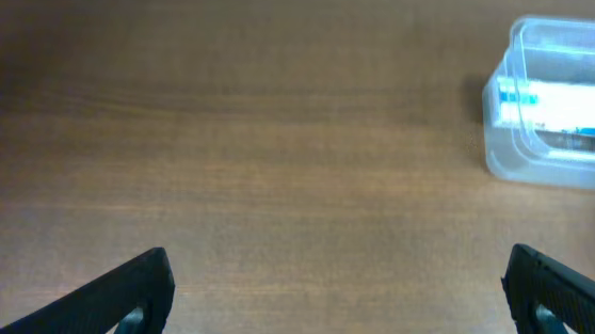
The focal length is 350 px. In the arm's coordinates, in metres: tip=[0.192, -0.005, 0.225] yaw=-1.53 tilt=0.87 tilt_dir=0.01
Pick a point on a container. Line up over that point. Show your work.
Container: at (510, 153)
Going straight down, the gripper lands at: (331, 286)
Gap right in the picture ≈ 0.162 m
Gap up in the picture ≈ 0.112 m
Picture right, in the arm's axes = (cos(yaw), sin(yaw)) = (cos(-1.53), sin(-1.53)) = (0.041, -0.999)
Picture up, in the arm's axes = (-sin(yaw), cos(yaw)) = (0.999, 0.041)
Move = gap right × picture right + gap up × picture up = 0.162 × (0.041, -0.999) + 0.112 × (0.999, 0.041) = (0.119, -0.157) m
Target = tip + move = (0.192, -0.005) + (0.119, -0.157) = (0.311, -0.162) m
Length of the move = √(0.119² + (-0.157)²) = 0.197 m
Lined up before moving (within 0.02 m)? 0.197 ≥ 0.02, so no
